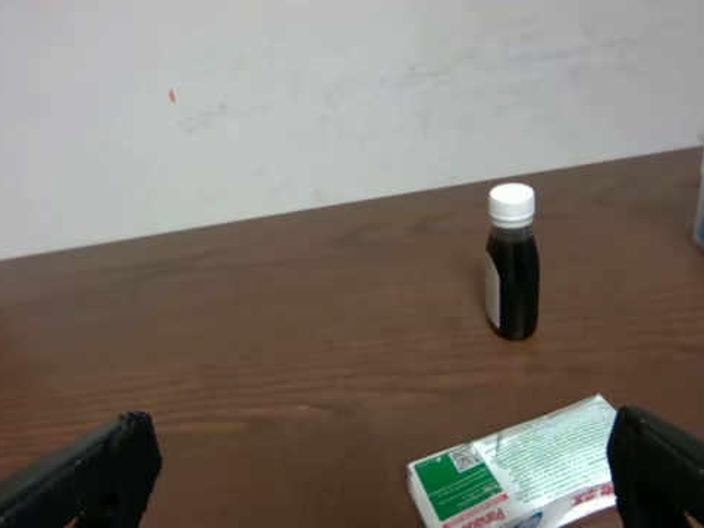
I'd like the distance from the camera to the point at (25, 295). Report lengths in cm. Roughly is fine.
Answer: 56cm
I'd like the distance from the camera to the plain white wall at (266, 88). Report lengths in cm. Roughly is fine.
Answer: 55cm
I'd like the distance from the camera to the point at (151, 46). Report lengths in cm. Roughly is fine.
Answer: 52cm
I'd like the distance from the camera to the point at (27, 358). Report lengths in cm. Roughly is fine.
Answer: 45cm
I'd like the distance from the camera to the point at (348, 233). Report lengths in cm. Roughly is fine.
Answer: 55cm
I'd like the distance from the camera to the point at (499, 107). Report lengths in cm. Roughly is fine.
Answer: 56cm
